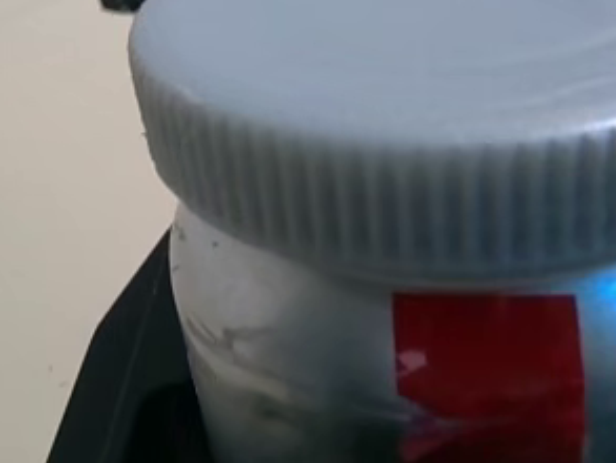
Query: Find the distance between the spot at pixel 169,118 and the spot at pixel 461,5. (Unit: mm) A rough figure will do.
Result: 29
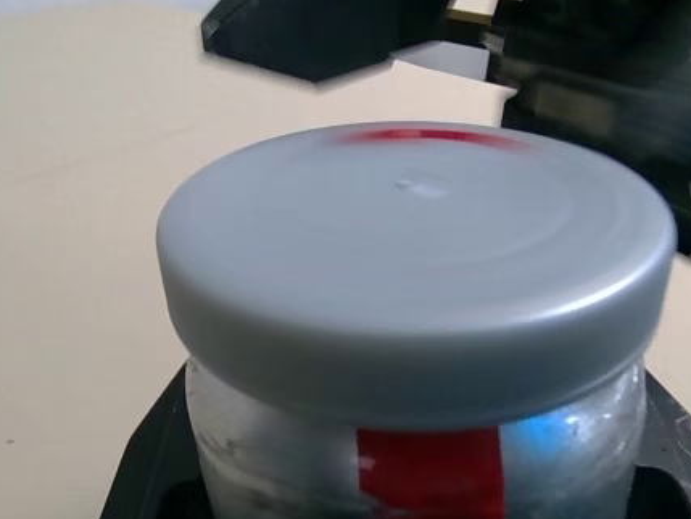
Query: Find the distance between the spot at pixel 322,337 and the spot at pixel 216,432. (Unit: mm) A rough figure will do.
Result: 23
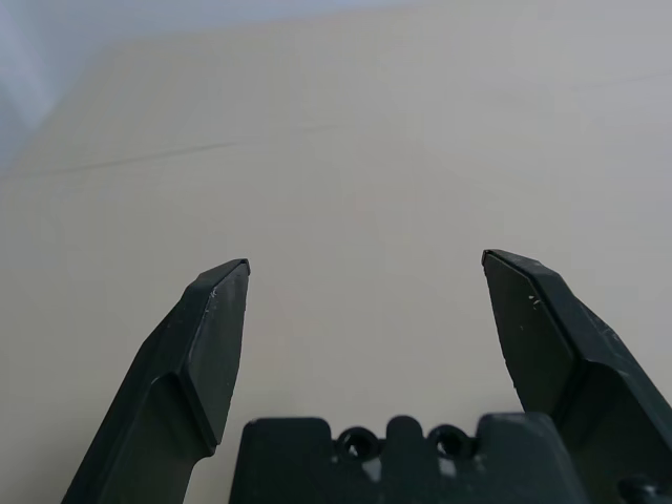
Query: Find the distance between the spot at pixel 160,406 and the spot at pixel 364,474. (Unit: mm) A rough figure will do.
Result: 41
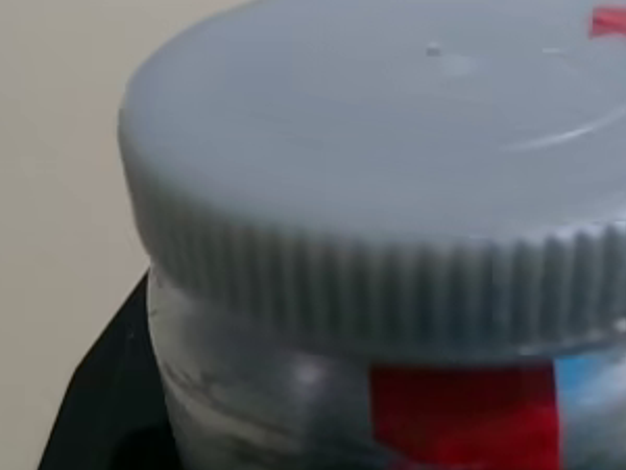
Query: Find the distance between the spot at pixel 412,214 and the spot at pixel 263,193. (Unit: mm) A rough figure will do.
Result: 12
